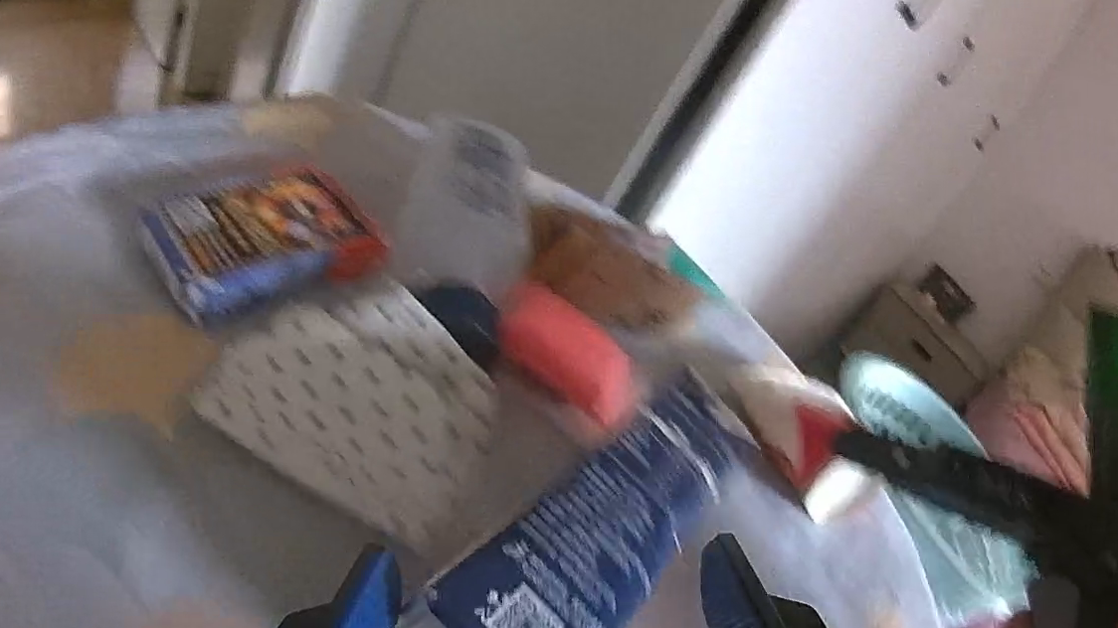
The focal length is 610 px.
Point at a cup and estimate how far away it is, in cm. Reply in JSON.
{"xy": [804, 438], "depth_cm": 27.2}
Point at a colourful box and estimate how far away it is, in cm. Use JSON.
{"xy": [267, 239], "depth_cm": 20.6}
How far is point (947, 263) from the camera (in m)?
2.061
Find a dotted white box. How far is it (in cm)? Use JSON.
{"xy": [356, 408], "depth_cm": 19.2}
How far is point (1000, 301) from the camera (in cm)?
194.2
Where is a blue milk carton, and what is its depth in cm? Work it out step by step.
Position in the image: (585, 548)
Edge pixels: (519, 516), (627, 624)
Apparent span = √((627 - 519)² + (624 - 516)²) = 153 px
Real span ≈ 3.5 cm
Depth = focal length · real span / apparent span = 610 · 3.5 / 153 = 14.0 cm
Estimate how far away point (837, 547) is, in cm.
27.5
